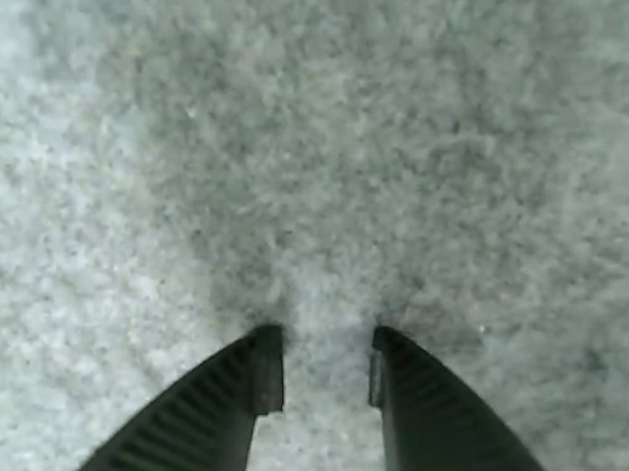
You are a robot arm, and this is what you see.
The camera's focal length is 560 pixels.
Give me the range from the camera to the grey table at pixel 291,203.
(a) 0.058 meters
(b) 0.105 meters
(b) 0.105 meters
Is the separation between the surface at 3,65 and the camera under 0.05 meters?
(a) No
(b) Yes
(a) No
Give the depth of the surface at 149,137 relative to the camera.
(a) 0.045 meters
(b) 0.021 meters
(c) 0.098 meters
(c) 0.098 meters
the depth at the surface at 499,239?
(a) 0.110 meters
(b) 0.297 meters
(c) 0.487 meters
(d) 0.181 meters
(a) 0.110 meters
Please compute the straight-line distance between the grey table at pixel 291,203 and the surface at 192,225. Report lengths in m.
0.020 meters
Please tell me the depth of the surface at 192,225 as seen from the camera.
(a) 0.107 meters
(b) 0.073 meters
(a) 0.107 meters
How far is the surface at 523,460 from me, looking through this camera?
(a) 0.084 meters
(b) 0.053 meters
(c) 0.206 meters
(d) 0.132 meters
(a) 0.084 meters
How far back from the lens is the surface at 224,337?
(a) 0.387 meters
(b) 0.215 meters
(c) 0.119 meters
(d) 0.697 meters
(c) 0.119 meters
